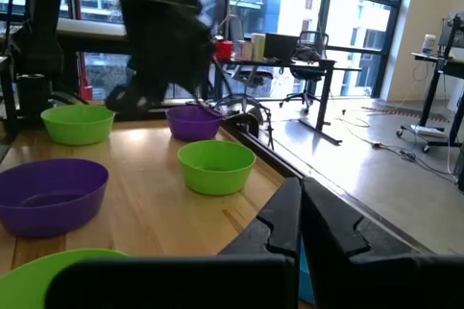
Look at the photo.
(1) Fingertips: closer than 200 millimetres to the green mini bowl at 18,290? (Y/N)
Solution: N
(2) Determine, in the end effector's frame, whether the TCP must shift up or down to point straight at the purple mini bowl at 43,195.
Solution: down
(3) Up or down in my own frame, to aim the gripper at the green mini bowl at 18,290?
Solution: down
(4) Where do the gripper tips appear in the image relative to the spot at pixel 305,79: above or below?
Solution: below
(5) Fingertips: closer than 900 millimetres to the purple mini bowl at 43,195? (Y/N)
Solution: Y
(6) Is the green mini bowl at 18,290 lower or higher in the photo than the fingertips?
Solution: lower
